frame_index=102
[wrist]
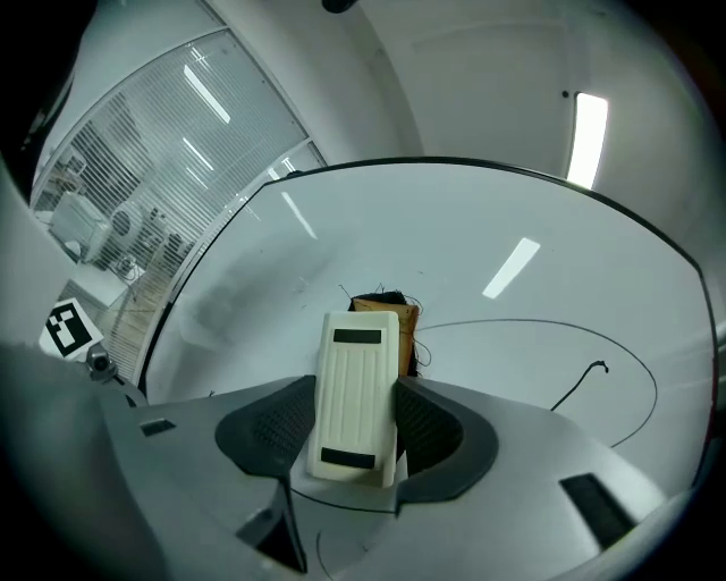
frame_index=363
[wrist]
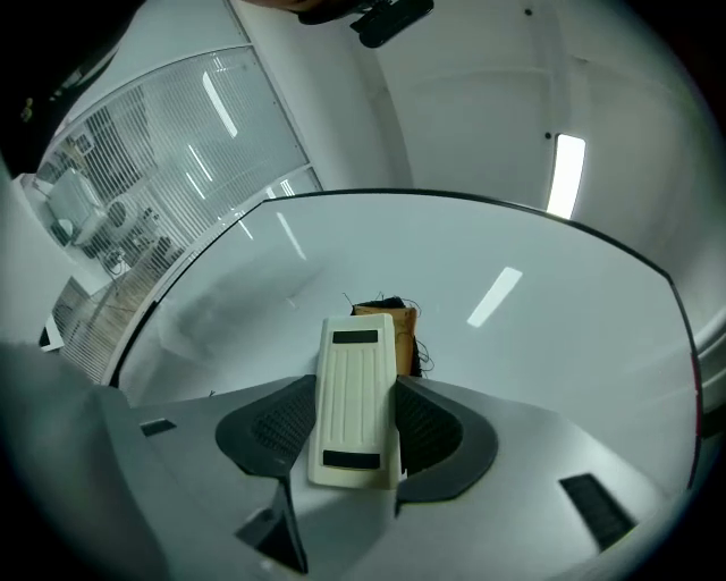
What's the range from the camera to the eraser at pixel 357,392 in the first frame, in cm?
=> approximately 9.0 cm
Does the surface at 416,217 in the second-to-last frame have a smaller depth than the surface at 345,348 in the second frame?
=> nope
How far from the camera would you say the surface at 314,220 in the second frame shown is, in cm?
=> approximately 32.4 cm
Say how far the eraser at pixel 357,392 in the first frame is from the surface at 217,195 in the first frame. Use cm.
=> approximately 122.7 cm
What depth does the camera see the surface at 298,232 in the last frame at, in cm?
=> approximately 31.3 cm
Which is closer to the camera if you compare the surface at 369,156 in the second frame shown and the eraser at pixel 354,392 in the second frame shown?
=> the eraser at pixel 354,392 in the second frame shown
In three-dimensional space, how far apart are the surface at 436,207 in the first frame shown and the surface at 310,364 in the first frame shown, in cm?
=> approximately 20.7 cm
